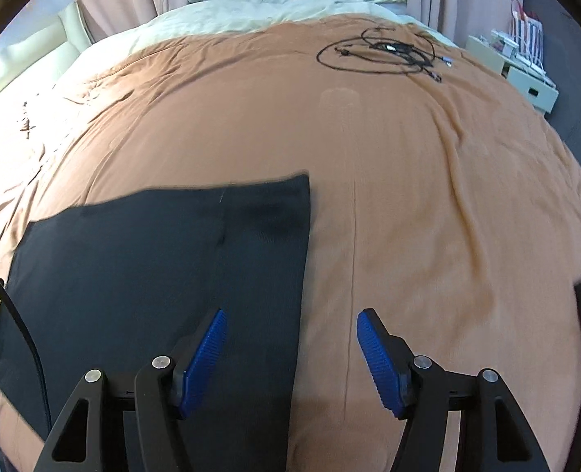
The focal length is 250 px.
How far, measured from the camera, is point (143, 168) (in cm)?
29.3

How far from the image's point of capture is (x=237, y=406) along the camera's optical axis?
14.3cm

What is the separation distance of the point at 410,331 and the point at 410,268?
5.0cm

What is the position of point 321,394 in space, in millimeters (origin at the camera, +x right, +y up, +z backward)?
(21, -106, -149)

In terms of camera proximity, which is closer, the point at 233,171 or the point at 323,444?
the point at 323,444

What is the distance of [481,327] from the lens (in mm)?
148

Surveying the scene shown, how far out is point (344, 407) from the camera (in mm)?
141

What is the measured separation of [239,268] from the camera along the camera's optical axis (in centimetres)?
19.4

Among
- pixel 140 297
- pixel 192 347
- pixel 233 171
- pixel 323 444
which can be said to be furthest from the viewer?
pixel 233 171

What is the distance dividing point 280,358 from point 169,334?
86 mm

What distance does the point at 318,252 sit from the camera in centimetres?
20.5

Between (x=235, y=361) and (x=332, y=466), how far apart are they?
0.337 feet

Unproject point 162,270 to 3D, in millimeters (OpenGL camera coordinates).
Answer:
(-109, -29, -199)

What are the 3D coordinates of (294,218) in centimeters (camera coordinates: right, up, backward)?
(0.3, 1.4, -21.4)

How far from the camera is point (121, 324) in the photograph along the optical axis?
0.178 m

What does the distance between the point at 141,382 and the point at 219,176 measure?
23.1 centimetres

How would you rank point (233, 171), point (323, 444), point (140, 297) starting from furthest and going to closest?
point (233, 171) → point (140, 297) → point (323, 444)

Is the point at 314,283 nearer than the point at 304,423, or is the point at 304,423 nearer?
the point at 304,423

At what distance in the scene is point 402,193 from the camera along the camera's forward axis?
0.223 m

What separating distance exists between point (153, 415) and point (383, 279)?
173 millimetres

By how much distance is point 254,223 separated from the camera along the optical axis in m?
0.214

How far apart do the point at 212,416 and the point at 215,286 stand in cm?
9.8

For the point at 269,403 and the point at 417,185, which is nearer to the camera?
the point at 269,403
